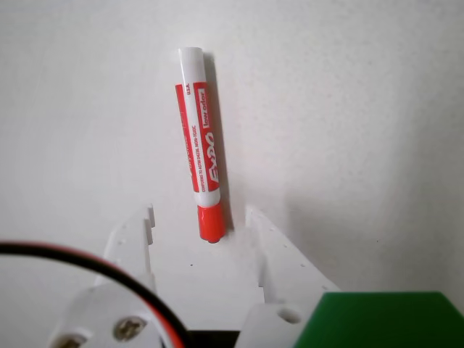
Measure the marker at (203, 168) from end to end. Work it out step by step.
Real size: about 11.7 cm
Edges: (185, 48), (214, 242)
Apparent size = sqrt((214 - 185)^2 + (242 - 48)^2) = 196 px
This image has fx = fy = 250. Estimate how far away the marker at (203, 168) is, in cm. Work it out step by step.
Depth = focal length * real size / apparent size = 250 * 11.7 / 196 = 14.9 cm
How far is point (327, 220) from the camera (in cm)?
15.8
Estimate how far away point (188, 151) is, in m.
0.15
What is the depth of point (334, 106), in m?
0.14
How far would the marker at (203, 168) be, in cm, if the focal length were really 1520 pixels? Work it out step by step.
Depth = focal length * real size / apparent size = 1520 * 11.7 / 196 = 90.7 cm
